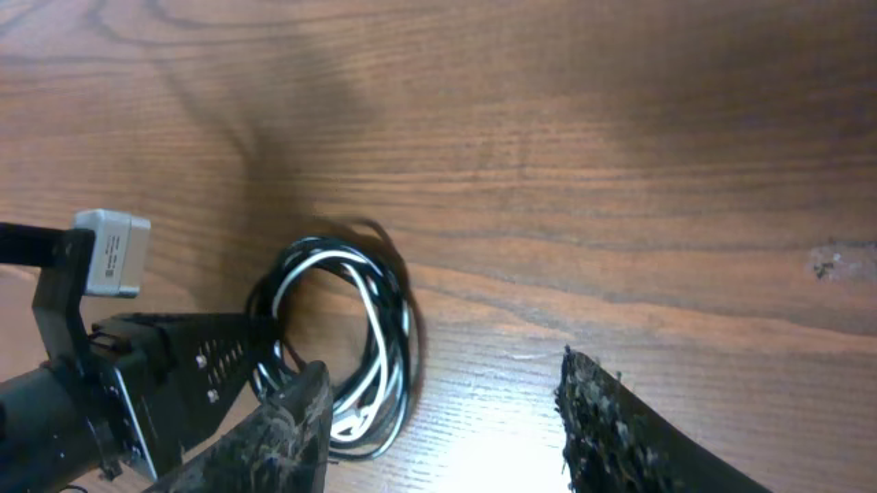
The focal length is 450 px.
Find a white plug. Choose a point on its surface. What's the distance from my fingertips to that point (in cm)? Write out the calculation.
Where the fingertips would meet: pixel (433, 407), depth ≈ 9.5 cm
White plug: pixel (119, 228), depth ≈ 22.0 cm
Forward = object depth - fingertip depth = 22.0 - 9.5 = 12.5 cm
Right of the fingertips ≈ -15.6 cm
Down from the fingertips ≈ -4.3 cm
Total distance = √(forward² + right² + down²) = √(12.5² + (-15.6)² + (-4.3)²) = 20.4 cm
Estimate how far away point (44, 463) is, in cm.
19.4
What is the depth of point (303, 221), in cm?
30.5
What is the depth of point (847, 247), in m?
0.188
